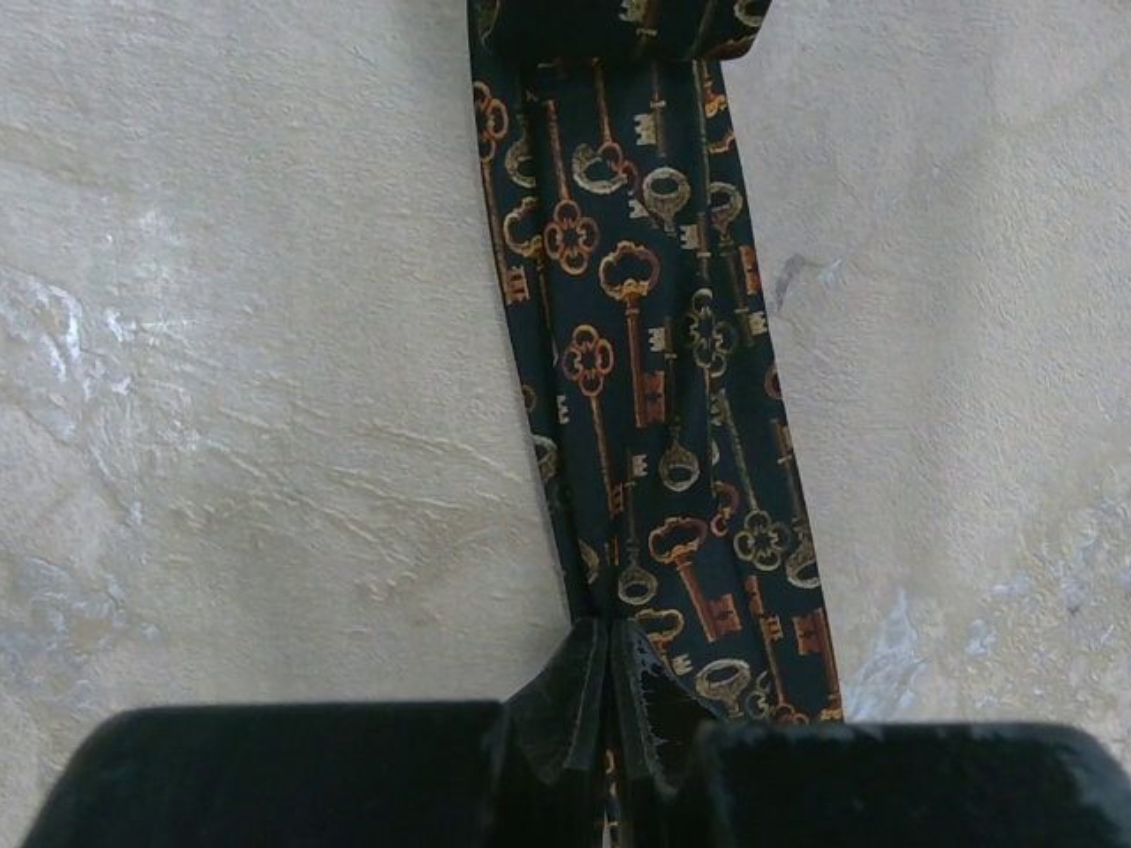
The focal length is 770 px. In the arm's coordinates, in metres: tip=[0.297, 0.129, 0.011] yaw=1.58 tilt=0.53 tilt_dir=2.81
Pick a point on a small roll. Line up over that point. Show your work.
Small roll: pixel (608, 39)
Spot straight below the gripper: (600, 605)
Gap right in the picture ≈ -0.001 m
Gap up in the picture ≈ 0.100 m
Picture right, in the arm's axes = (cos(yaw), sin(yaw)) = (cos(1.58), sin(1.58)) = (-0.009, 1.000)
Picture up, in the arm's axes = (-sin(yaw), cos(yaw)) = (-1.000, -0.009)
Move = gap right · picture right + gap up · picture up = -0.001 · (-0.009, 1.000) + 0.100 · (-1.000, -0.009) = (-0.100, -0.002) m
Target = tip + move = (0.297, 0.129) + (-0.100, -0.002) = (0.197, 0.127) m
Distance to move = √((-0.100)² + (-0.002)²) = 0.100 m
Lined up before moving (within 0.02 m)? 0.100 ≥ 0.02, so no
